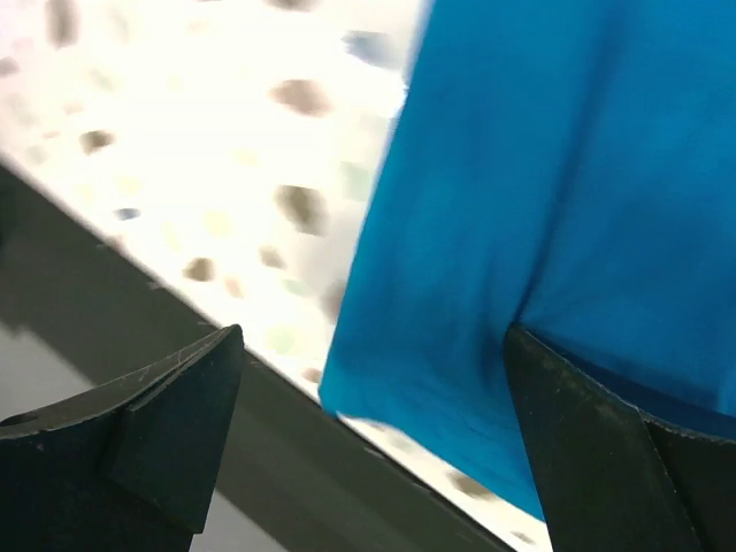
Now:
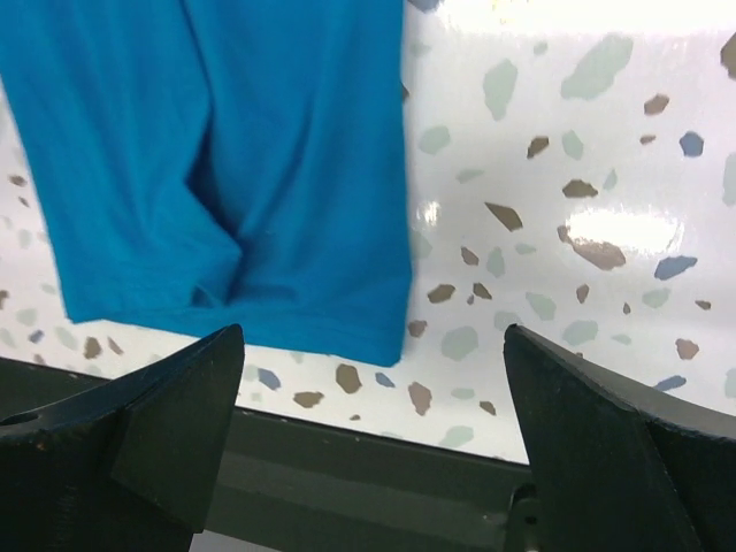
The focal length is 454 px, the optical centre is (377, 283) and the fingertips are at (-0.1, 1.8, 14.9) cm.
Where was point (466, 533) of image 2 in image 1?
out of view
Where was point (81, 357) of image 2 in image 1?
[175, 270]
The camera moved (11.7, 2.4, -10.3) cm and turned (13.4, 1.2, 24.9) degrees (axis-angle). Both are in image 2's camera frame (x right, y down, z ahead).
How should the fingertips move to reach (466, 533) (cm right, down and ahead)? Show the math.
Same point in image 1: out of view, so can't triangulate
Depth by eye ≈ 26.4 cm
Right of the camera ≈ 5.2 cm
Down from the camera ≈ 14.7 cm
Offset = (right, down, depth) − fingertips = (5.2, 14.7, 26.4) − (-0.1, 1.8, 14.9) = (5.3, 12.9, 11.5) cm
Is that point where the fingertips would close? no
